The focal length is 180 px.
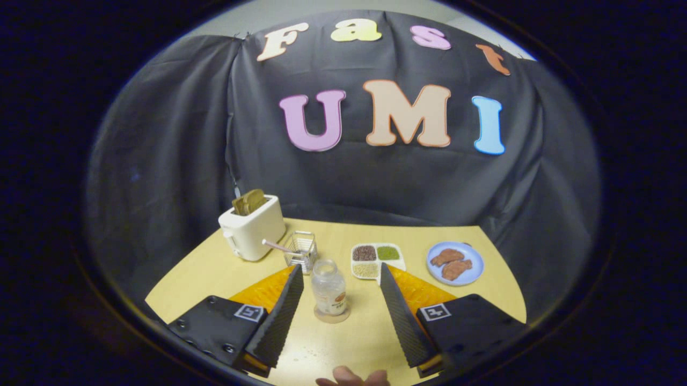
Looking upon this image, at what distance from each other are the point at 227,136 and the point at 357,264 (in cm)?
100.4

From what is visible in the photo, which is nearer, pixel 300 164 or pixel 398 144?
pixel 398 144

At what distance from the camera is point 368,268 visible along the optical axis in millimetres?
427

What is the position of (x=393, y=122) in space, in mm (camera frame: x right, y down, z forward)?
(181, -352, 620)

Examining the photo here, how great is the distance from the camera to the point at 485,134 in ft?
1.692

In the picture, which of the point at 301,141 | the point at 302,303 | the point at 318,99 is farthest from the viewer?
the point at 301,141

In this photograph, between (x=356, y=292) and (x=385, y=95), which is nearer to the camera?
(x=356, y=292)

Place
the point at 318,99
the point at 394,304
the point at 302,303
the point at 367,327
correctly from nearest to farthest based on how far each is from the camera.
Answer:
the point at 394,304 < the point at 367,327 < the point at 302,303 < the point at 318,99

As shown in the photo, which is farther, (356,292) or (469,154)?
(469,154)

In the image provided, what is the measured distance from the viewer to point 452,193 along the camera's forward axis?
673mm

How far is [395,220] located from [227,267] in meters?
0.733

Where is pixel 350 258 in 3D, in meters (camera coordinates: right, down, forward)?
(0.010, 0.197, 0.487)

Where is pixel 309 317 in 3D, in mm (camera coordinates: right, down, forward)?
(-84, 299, 300)

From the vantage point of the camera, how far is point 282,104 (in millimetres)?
682

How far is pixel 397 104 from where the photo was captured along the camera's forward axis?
0.579 m

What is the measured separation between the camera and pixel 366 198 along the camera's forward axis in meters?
0.798

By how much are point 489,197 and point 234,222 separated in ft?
3.173

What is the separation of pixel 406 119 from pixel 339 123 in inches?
10.82

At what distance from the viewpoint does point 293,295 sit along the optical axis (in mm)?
105

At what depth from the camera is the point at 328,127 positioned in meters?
0.694

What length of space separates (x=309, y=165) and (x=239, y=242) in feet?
1.693

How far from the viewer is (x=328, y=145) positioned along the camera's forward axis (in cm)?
73.3

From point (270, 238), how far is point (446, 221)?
2.457ft
